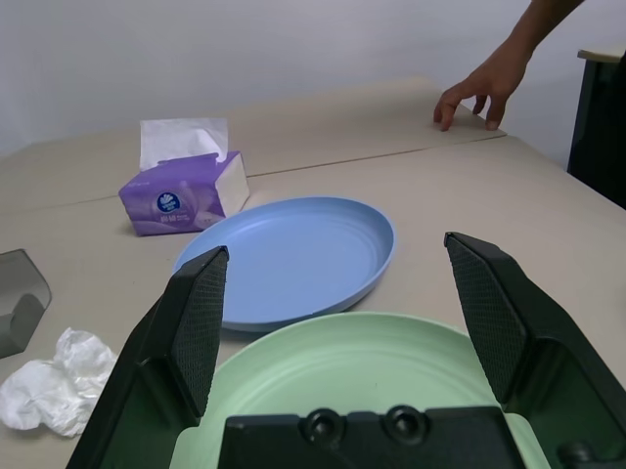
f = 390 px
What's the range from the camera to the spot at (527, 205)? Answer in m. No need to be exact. The spot at (527, 205) sits about 0.38 m away.
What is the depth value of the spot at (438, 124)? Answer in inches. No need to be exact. Roughly 26 in.
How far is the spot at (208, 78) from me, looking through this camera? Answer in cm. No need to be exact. About 101 cm from the camera.
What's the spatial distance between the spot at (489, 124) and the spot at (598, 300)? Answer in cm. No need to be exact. Somewhere around 39 cm.
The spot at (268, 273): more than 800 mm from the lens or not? no
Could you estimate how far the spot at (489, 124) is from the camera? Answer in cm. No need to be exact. 57 cm from the camera.
